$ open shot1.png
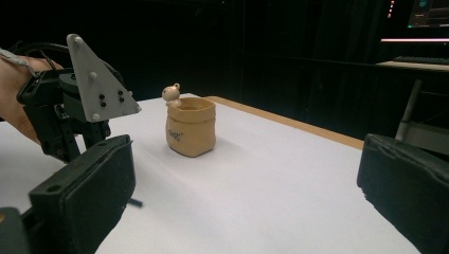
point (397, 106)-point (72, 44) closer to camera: point (72, 44)
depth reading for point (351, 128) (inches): 67.3
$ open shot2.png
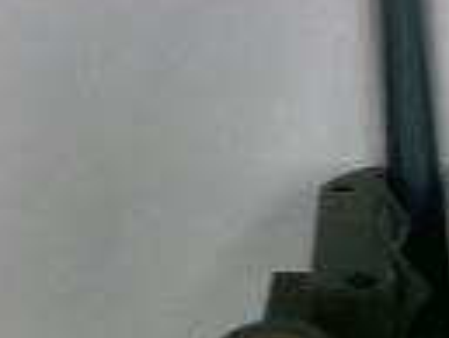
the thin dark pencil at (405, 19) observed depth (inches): 3.9
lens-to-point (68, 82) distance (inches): 4.3
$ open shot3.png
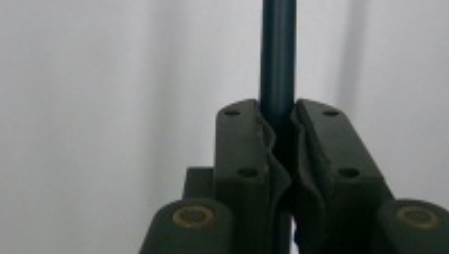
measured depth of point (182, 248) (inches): 2.6
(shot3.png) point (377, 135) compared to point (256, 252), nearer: point (256, 252)
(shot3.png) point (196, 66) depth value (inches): 6.8
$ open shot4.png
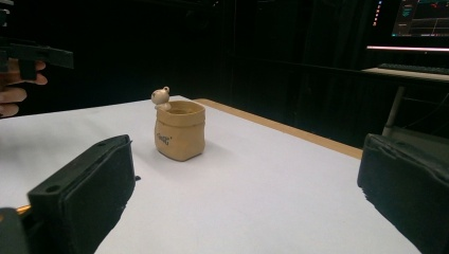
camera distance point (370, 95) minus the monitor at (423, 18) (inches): 14.1
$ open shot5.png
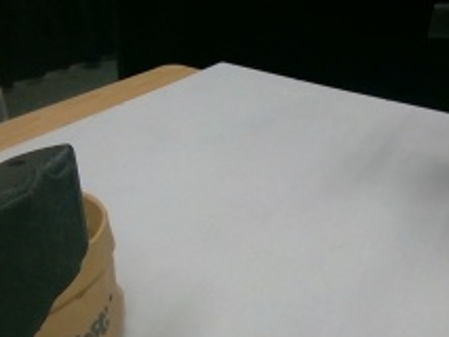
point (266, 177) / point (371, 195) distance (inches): 3.6
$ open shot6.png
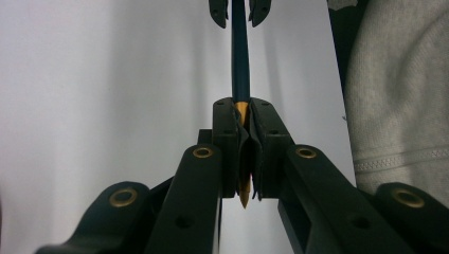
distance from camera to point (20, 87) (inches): 6.9
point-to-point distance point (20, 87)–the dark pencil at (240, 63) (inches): 7.0
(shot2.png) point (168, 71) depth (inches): 4.2
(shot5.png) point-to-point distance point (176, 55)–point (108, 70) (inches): 57.5
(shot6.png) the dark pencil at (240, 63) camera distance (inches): 4.0
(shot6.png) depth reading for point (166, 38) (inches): 7.3
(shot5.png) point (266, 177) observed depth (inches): 15.8
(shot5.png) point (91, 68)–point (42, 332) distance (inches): 111.3
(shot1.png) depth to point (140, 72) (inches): 44.4
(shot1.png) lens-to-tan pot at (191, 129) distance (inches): 13.5
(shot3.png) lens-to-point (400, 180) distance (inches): 6.8
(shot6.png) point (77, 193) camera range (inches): 6.3
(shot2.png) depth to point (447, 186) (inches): 3.7
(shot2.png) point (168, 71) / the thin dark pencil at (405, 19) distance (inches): 1.3
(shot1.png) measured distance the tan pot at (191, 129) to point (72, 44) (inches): 7.5
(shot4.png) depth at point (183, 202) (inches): 10.5
